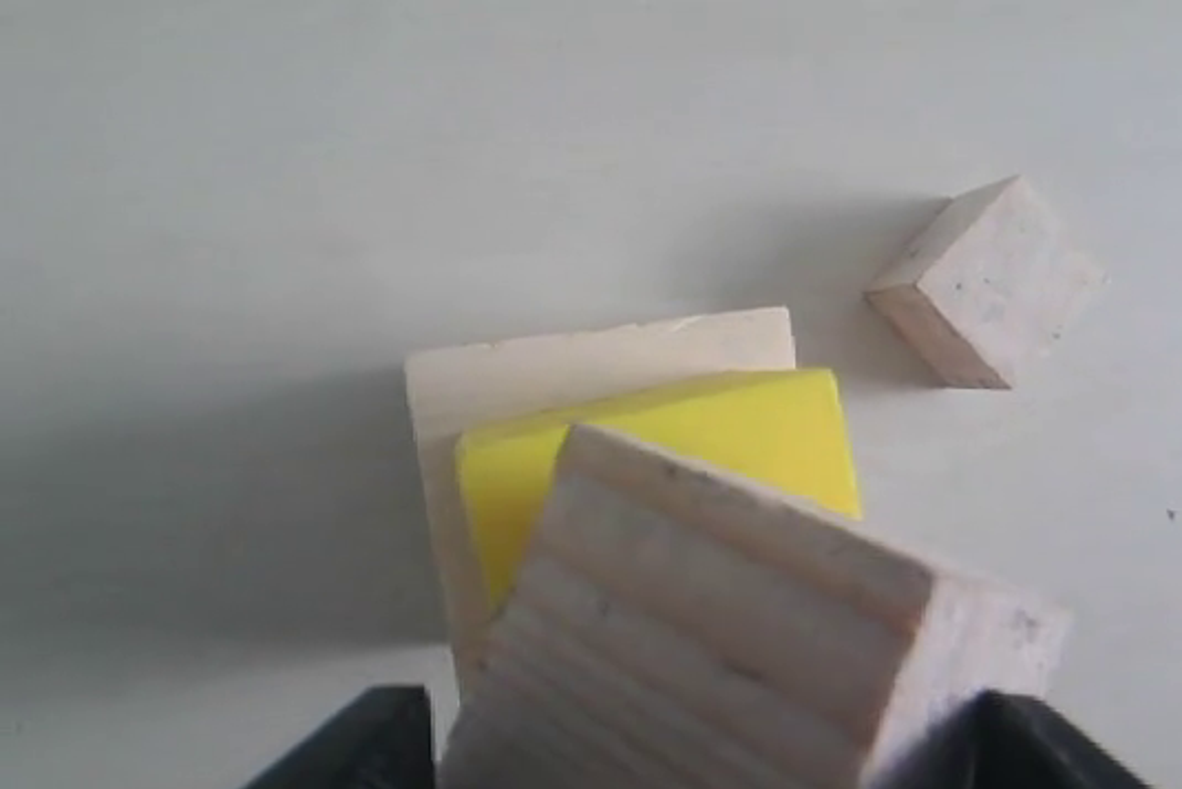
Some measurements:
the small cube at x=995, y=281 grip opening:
5 centimeters
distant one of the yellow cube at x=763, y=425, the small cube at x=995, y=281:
the small cube
